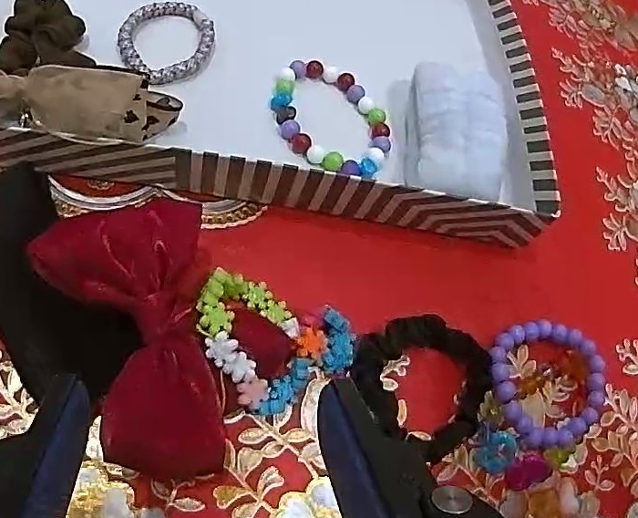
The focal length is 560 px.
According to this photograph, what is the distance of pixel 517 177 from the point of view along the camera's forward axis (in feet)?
0.958

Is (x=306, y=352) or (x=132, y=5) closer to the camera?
(x=306, y=352)

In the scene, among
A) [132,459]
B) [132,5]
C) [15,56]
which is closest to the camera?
[132,459]

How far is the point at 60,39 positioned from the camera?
0.829 ft

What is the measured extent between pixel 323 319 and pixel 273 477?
68mm

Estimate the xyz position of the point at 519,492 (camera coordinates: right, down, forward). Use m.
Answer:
(0.098, 0.106, 0.234)

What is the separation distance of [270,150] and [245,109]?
0.028m

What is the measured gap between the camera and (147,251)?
201 millimetres

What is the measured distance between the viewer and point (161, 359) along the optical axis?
19.4 centimetres

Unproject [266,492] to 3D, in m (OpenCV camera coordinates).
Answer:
(-0.018, 0.092, 0.209)

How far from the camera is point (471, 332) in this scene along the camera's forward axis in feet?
0.857

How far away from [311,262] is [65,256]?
11.1 centimetres

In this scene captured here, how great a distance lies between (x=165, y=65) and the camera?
281mm

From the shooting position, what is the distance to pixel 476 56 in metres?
0.343

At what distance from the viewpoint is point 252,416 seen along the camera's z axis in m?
0.220

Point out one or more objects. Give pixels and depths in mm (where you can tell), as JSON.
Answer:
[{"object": "striped tray", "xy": [209, 183], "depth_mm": 242}, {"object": "round beaded bracelet", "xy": [332, 117]}, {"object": "velvet pouch", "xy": [159, 384], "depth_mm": 190}, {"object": "floral red cloth", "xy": [619, 265], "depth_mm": 306}]

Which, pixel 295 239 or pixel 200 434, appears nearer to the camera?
pixel 200 434

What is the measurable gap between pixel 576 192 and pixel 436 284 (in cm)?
12.8
